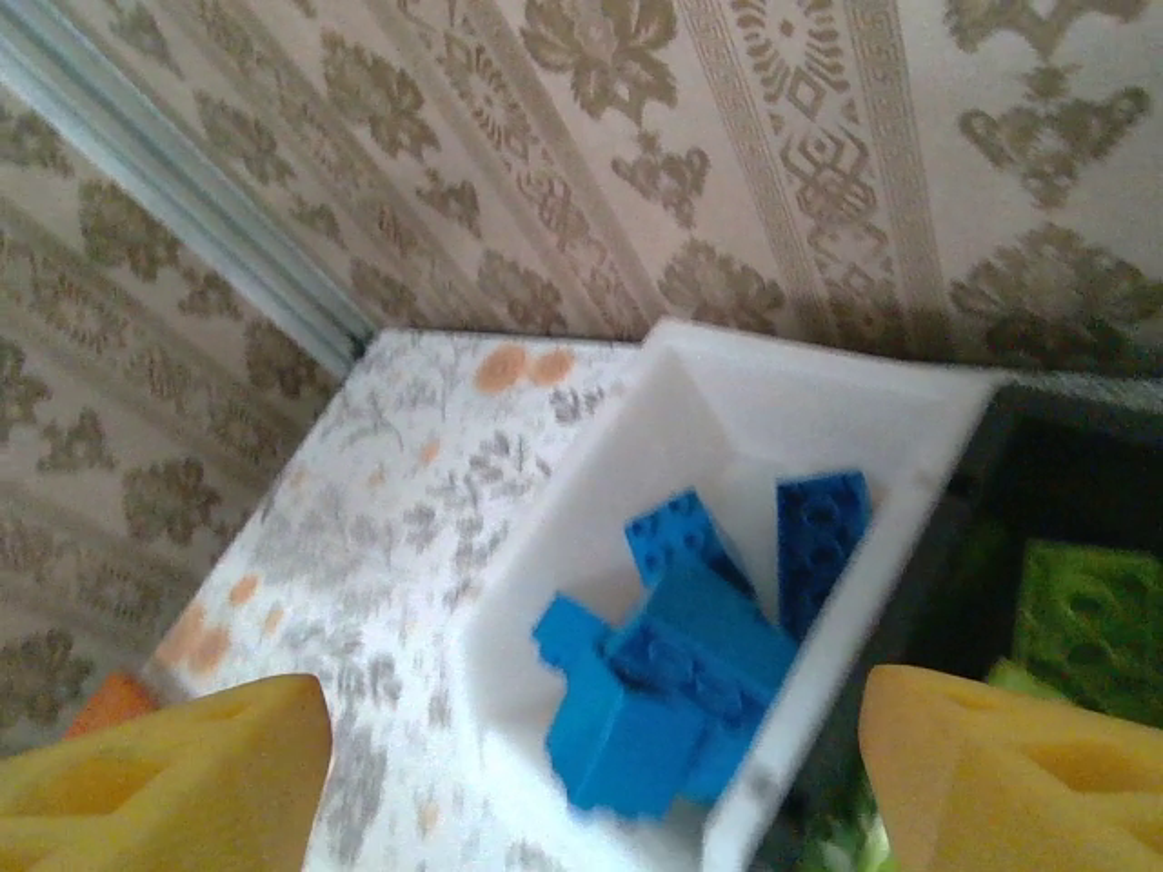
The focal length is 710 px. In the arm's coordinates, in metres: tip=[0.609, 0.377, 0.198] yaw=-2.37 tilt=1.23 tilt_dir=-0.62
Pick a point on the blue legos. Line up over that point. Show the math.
Blue legos: pixel (700, 682)
Where the gripper would land: (791, 849)
Gap right in the image: about -0.021 m
Gap up in the image: about 0.050 m
Image right, in the arm's axes = (cos(yaw), sin(yaw)) = (cos(-2.37), sin(-2.37)) = (-0.717, -0.697)
Image up, in the arm's axes = (-sin(yaw), cos(yaw)) = (0.697, -0.717)
Move = gap right * image right + gap up * image up = -0.021 * (-0.717, -0.697) + 0.050 * (0.697, -0.717) = (0.050, -0.021) m
New position = tip + move = (0.609, 0.377) + (0.050, -0.021) = (0.659, 0.356) m
Length of the move = sqrt(0.050^2 + (-0.021)^2) = 0.054 m
Lined up before the move (within 0.02 m)? 0.054 >= 0.02, so no
